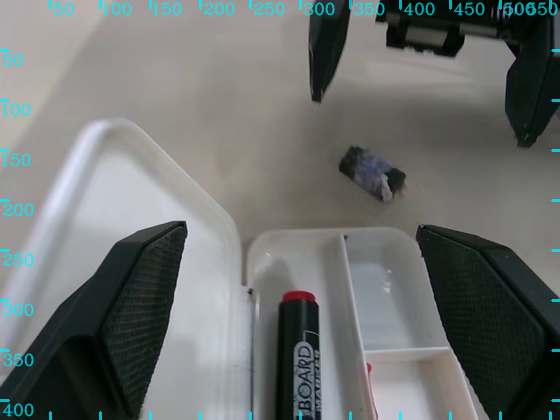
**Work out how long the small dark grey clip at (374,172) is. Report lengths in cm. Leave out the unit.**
4.0

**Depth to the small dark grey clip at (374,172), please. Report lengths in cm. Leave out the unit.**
20.7

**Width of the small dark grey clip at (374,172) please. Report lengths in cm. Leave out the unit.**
2.2

